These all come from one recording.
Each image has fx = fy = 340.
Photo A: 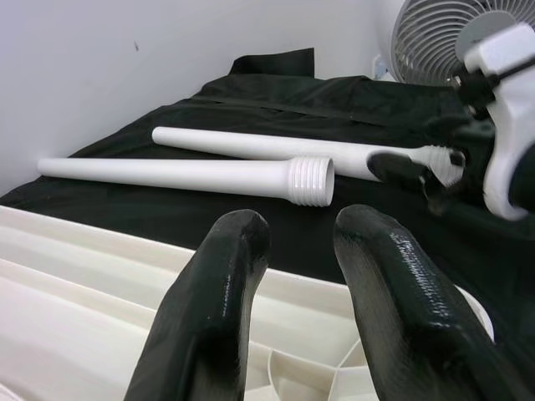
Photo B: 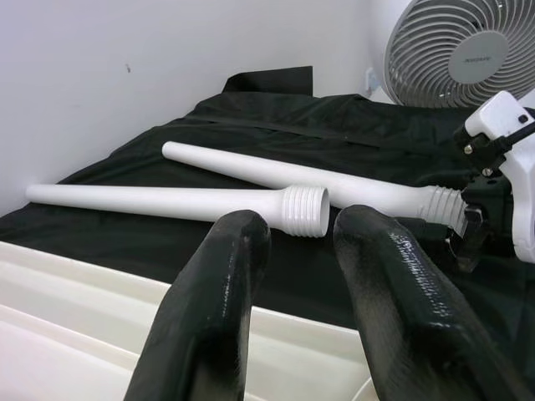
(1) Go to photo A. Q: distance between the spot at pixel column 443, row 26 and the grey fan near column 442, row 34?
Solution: around 1.1 cm
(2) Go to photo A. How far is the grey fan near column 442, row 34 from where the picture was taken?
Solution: around 46.3 cm
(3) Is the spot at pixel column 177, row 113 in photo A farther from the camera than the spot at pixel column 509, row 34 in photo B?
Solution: yes
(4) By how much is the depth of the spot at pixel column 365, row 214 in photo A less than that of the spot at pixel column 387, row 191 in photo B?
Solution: 23.5 cm
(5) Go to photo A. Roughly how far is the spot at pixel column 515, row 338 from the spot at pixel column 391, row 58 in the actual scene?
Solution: around 44.0 cm
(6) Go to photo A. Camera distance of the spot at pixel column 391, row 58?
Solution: around 52.0 cm
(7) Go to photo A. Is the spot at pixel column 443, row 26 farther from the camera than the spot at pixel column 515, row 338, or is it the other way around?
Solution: the spot at pixel column 443, row 26
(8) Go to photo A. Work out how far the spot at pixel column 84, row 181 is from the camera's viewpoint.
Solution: around 42.5 cm
